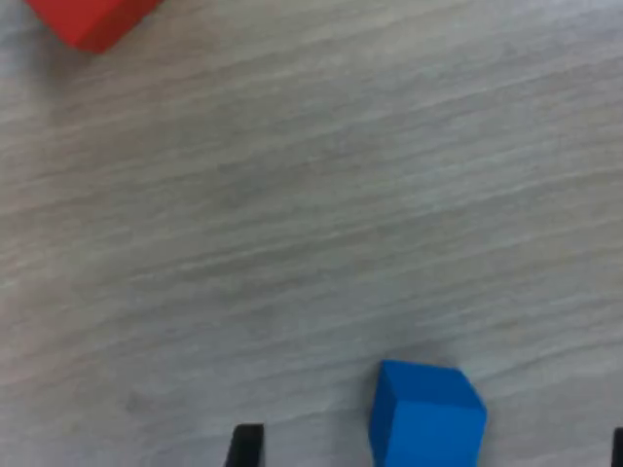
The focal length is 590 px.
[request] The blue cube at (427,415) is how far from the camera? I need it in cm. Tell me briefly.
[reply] 15.9 centimeters.
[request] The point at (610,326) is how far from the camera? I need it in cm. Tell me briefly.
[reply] 18.2 centimeters.
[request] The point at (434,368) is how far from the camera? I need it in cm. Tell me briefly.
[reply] 18.1 centimeters.
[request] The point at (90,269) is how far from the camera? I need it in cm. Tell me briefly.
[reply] 17.1 centimeters.
